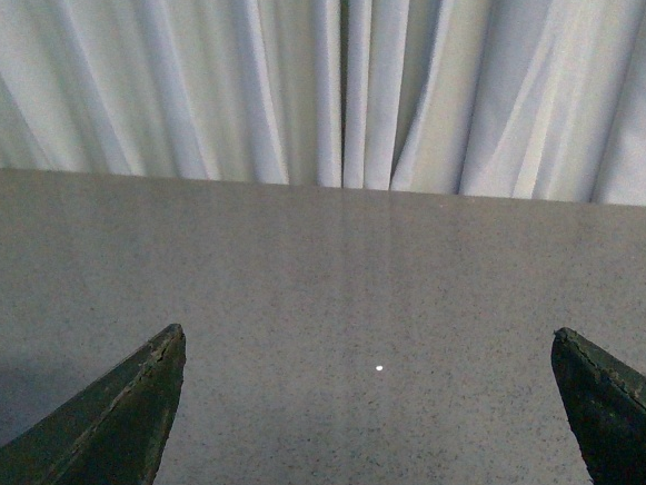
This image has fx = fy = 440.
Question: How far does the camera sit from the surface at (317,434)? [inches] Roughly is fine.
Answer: approximately 13 in

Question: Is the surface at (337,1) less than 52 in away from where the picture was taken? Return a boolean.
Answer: true

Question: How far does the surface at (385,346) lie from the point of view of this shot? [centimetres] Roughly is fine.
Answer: approximately 41 cm

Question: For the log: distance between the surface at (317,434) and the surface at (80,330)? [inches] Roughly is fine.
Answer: approximately 10 in

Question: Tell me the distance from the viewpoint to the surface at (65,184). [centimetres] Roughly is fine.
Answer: approximately 74 cm

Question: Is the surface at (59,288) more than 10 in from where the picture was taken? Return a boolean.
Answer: true

